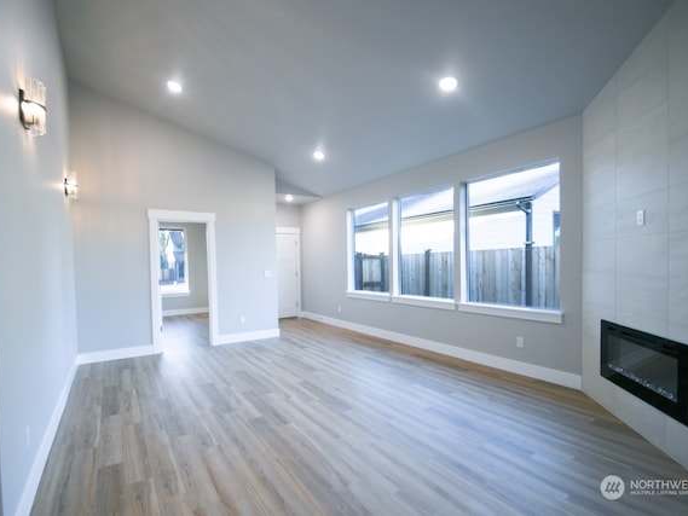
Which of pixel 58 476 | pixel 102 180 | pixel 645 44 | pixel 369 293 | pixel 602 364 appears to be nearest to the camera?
pixel 58 476

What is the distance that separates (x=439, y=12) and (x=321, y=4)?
0.93m

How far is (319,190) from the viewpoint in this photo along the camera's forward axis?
712 centimetres

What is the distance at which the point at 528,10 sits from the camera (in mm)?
2494

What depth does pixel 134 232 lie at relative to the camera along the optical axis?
5089 mm

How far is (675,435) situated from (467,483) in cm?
149

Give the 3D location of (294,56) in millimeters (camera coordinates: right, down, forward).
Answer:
(-495, -1998, 3405)

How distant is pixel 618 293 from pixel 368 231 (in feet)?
13.6

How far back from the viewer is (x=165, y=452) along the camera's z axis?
8.28 ft

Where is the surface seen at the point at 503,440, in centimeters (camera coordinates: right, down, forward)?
(120, 138, 265)

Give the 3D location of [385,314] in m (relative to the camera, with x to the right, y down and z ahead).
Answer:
(0.70, 0.98, 5.99)

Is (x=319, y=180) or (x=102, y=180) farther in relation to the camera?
(x=319, y=180)

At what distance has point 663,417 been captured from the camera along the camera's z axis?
2.50m

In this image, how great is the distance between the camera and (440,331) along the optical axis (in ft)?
16.4

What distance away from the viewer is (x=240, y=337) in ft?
19.3

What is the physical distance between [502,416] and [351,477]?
1556mm

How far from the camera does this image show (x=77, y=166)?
472 cm

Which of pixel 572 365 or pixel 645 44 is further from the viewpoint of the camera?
pixel 572 365

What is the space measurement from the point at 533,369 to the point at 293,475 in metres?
2.99

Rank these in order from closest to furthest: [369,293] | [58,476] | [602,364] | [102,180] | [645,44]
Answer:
1. [58,476]
2. [645,44]
3. [602,364]
4. [102,180]
5. [369,293]

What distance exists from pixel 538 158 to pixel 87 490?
485 centimetres

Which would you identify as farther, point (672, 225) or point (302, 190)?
point (302, 190)

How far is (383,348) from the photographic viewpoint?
5321 millimetres
